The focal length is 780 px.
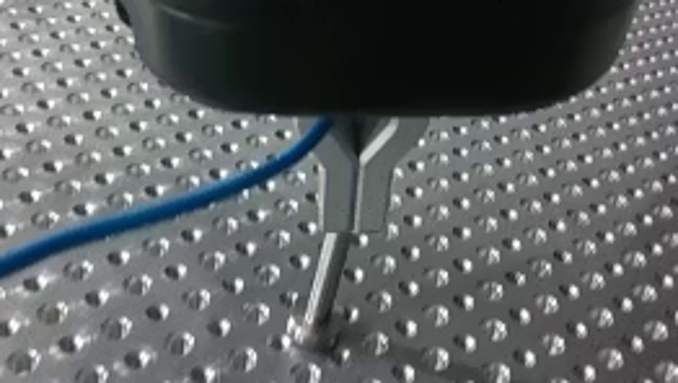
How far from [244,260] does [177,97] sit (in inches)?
4.40

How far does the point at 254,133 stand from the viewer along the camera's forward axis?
0.34 metres

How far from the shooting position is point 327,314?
9.83 inches

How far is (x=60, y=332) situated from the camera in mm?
235

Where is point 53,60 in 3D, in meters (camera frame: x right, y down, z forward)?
(-0.132, -0.060, 0.356)

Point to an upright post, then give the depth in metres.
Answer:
(324, 285), 0.242 metres

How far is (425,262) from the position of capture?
0.974 ft

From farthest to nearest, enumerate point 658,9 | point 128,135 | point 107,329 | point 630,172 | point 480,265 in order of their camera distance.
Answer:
point 658,9
point 630,172
point 128,135
point 480,265
point 107,329

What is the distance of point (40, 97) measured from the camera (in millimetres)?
331

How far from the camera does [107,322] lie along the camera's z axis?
24.3 centimetres

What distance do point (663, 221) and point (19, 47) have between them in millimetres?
302

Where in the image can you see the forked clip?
(358,153)

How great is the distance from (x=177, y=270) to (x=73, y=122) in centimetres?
9.5

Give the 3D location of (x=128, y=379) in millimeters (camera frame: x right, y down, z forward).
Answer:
(-61, 54, 226)

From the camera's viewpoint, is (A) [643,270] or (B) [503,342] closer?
(B) [503,342]

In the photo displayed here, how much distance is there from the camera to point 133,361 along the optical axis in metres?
0.23

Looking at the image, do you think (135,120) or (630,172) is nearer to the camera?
(135,120)

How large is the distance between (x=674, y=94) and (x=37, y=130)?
13.74 inches

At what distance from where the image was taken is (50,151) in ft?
0.99
